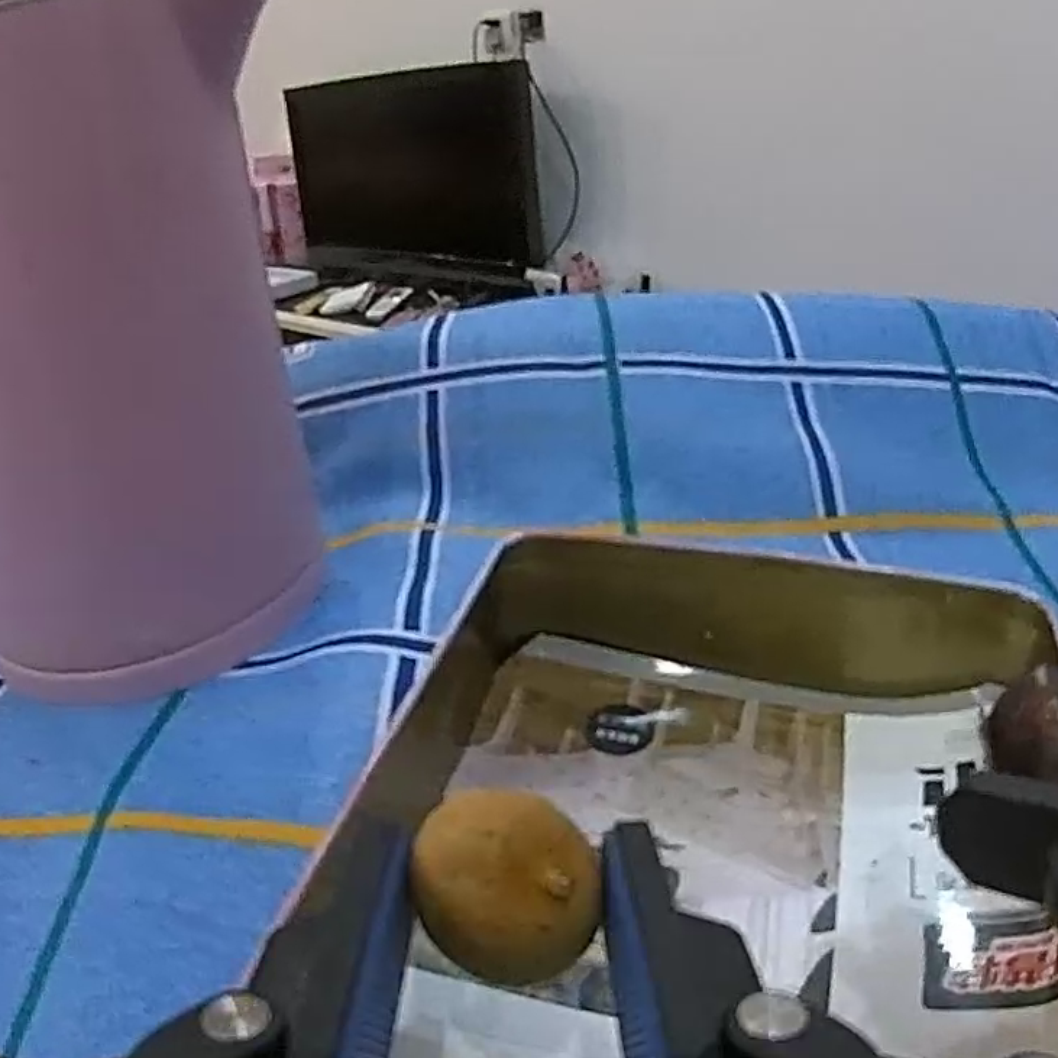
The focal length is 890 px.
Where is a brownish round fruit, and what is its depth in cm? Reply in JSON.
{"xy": [508, 886], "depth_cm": 10.6}
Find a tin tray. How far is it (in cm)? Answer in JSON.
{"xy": [764, 607], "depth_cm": 23.1}
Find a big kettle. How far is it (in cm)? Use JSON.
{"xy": [70, 322], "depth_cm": 20.9}
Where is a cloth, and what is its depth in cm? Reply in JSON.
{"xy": [824, 416], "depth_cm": 34.4}
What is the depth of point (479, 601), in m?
0.218
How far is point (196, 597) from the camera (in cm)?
26.5
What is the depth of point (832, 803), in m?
0.210
